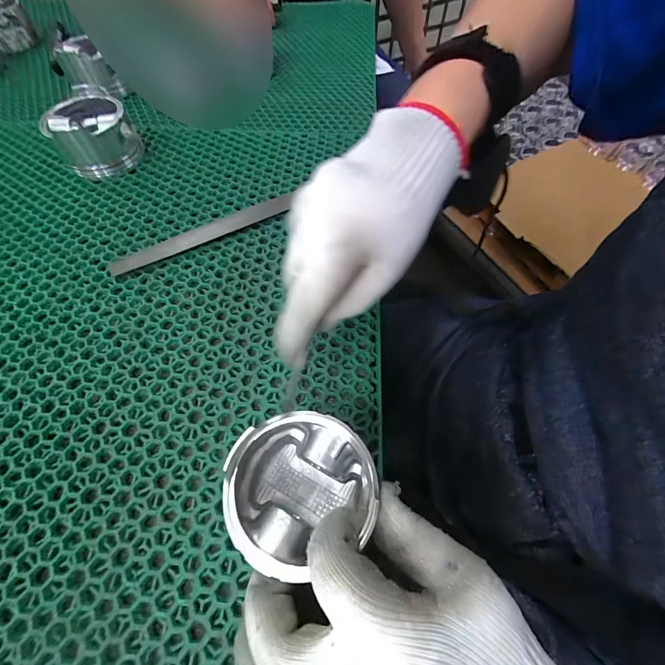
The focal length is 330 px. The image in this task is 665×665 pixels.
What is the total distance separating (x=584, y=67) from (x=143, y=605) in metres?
0.42

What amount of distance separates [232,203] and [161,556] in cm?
29.4

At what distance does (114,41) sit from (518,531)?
736 mm

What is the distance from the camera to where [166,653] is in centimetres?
17.3

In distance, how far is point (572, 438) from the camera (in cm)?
22.3

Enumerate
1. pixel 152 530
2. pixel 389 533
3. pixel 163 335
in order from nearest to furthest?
pixel 389 533 < pixel 152 530 < pixel 163 335

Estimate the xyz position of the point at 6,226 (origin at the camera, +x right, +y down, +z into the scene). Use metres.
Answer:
(-0.310, -0.100, 0.314)

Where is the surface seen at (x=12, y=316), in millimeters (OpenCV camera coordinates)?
(-258, -13, 267)

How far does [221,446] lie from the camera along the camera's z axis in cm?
22.3

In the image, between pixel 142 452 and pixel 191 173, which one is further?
pixel 191 173

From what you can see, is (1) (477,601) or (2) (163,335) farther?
(2) (163,335)

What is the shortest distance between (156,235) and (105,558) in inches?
10.00

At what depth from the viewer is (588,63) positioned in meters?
0.21

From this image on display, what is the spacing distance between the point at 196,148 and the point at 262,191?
105 millimetres

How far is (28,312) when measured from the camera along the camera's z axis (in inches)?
10.63

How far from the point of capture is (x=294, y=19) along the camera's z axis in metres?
0.52

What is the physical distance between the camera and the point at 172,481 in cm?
21.1

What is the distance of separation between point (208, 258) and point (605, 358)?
298 millimetres

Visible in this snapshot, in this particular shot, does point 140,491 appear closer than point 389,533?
No

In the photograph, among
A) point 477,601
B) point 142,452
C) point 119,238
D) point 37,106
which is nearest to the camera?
point 477,601

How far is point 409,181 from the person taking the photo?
0.18 meters

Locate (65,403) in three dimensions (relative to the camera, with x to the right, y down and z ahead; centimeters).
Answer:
(-18.9, 5.1, 23.4)

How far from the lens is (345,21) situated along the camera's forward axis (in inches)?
20.55
